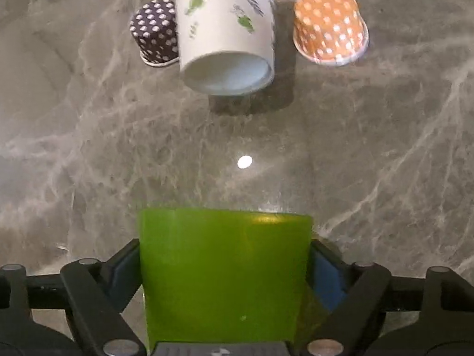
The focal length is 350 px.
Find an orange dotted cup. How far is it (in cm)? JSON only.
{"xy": [331, 35], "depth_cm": 18.4}
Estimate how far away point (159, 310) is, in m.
0.112
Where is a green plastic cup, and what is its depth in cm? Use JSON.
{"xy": [223, 277], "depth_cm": 10.4}
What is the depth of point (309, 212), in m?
0.177
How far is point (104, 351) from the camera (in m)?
0.055
